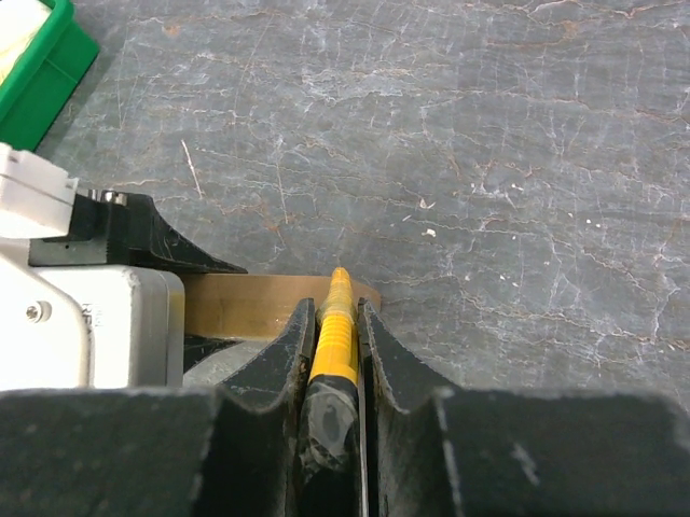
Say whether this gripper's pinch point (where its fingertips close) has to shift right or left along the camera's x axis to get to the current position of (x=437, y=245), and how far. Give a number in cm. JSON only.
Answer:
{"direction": "right", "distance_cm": 7.7}

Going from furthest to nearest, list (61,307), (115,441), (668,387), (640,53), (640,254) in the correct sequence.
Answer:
1. (640,53)
2. (640,254)
3. (668,387)
4. (61,307)
5. (115,441)

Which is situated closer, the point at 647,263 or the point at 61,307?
the point at 61,307

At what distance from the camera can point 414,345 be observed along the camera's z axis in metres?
0.322

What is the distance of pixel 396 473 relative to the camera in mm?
58

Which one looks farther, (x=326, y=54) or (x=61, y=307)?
(x=326, y=54)

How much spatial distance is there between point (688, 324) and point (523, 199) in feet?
0.459

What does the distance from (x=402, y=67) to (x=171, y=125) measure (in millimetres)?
230

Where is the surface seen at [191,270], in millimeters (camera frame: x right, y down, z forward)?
(-78, 6, 217)

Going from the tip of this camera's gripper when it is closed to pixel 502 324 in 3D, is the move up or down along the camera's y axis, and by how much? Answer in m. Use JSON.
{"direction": "down", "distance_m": 0.031}

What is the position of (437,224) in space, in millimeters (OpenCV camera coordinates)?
(75, -28, 339)

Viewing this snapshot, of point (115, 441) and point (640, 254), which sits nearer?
point (115, 441)

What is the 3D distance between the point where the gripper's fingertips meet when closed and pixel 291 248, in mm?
216

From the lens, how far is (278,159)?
1.251 ft

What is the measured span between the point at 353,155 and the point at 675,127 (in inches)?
9.85

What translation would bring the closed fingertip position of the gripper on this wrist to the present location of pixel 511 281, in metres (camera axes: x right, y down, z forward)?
(0.129, -0.001, 0.168)

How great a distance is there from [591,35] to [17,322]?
16.90 inches

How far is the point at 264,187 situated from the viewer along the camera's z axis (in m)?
0.378

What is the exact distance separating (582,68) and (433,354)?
26.5 centimetres

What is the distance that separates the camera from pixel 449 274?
0.328 m

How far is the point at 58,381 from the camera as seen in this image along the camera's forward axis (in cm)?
9.4

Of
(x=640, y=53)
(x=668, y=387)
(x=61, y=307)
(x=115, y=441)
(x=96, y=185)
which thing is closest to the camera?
(x=115, y=441)

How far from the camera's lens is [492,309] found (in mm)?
316

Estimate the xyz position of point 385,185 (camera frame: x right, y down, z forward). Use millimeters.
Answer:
(36, -62, 355)

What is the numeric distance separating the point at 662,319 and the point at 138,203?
33.5 centimetres

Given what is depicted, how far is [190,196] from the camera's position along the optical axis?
1.286 ft

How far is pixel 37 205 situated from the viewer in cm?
8.7
